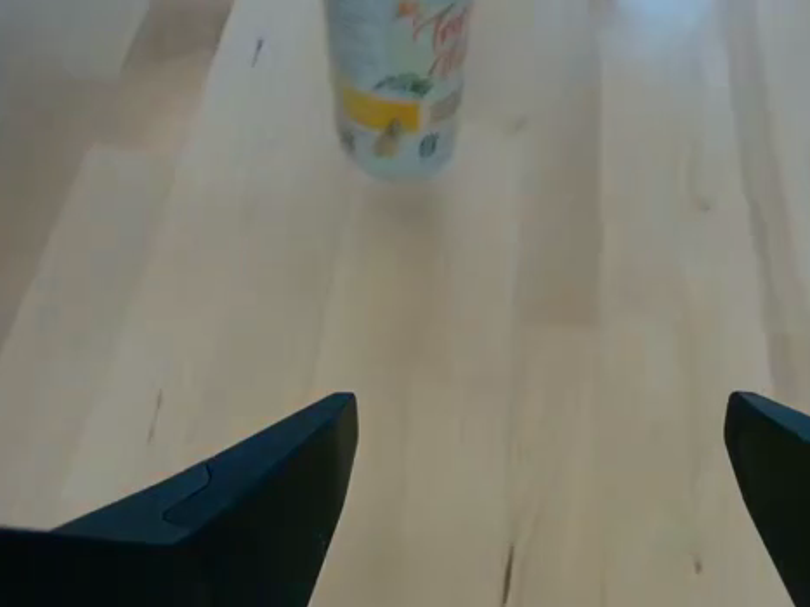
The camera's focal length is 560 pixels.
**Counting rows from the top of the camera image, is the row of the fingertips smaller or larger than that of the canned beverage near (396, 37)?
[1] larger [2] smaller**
[1] larger

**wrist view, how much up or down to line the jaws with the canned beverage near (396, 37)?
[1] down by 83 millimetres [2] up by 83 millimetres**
[2] up by 83 millimetres

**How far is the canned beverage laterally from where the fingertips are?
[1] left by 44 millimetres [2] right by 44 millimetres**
[1] left by 44 millimetres

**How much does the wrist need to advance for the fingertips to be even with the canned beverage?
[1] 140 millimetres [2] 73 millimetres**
[1] 140 millimetres

